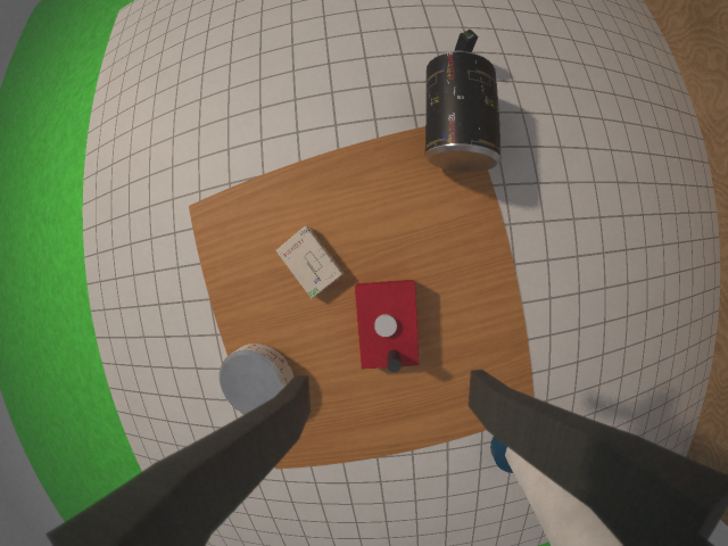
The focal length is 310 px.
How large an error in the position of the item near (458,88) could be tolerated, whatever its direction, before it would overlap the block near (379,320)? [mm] 119
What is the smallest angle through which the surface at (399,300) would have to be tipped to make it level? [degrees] 0
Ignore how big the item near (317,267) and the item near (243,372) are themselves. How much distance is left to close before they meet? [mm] 77
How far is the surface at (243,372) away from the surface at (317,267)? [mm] 140
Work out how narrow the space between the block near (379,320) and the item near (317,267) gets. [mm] 17
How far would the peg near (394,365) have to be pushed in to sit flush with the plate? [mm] 28
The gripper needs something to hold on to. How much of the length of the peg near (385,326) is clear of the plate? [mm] 6
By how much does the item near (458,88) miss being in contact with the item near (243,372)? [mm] 258
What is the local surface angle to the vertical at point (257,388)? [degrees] 90
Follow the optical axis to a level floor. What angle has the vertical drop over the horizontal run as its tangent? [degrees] 84
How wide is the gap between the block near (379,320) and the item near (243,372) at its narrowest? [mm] 82
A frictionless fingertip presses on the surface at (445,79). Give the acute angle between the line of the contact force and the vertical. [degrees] 38
